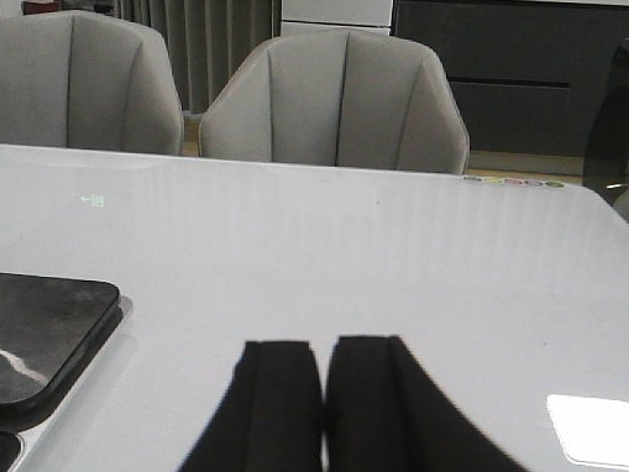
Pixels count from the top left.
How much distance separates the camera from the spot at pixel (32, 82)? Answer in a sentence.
The distance from the camera to the spot at pixel (32, 82) is 116.2 cm.

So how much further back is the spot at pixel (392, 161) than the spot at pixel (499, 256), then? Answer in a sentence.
The front-to-back separation from the spot at pixel (499, 256) back to the spot at pixel (392, 161) is 49.4 cm.

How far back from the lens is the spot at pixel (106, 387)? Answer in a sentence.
The spot at pixel (106, 387) is at a depth of 41.0 cm.

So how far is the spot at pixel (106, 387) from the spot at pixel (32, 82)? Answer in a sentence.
Taking depth into account, the spot at pixel (106, 387) and the spot at pixel (32, 82) are 94.0 cm apart.

